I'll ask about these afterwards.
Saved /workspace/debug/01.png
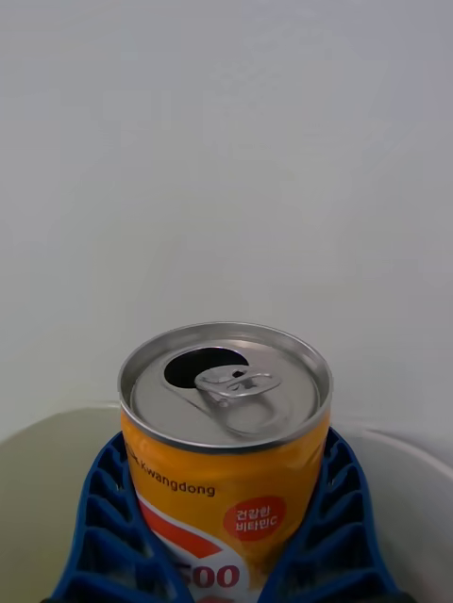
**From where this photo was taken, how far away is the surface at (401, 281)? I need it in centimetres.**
19.8

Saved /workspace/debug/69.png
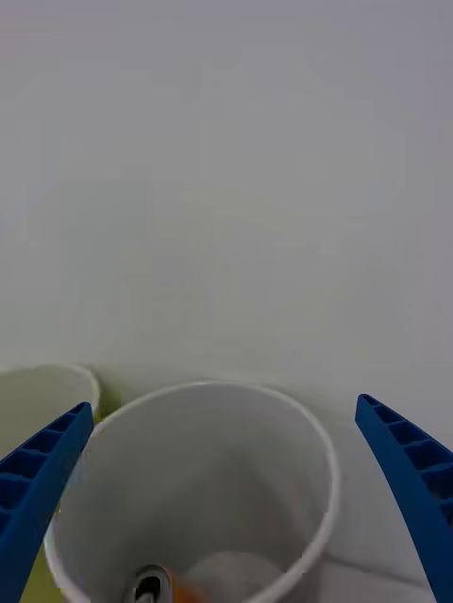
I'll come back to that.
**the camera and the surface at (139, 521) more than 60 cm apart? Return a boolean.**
False

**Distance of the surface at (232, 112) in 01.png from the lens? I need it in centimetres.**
19.1

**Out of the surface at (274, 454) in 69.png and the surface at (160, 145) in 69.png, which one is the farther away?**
surface at (274, 454) in 69.png

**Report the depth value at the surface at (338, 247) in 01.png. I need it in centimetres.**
20.2

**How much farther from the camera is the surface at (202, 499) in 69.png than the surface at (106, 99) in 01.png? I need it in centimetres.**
16.5

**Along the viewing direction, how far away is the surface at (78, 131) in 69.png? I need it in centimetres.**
31.7

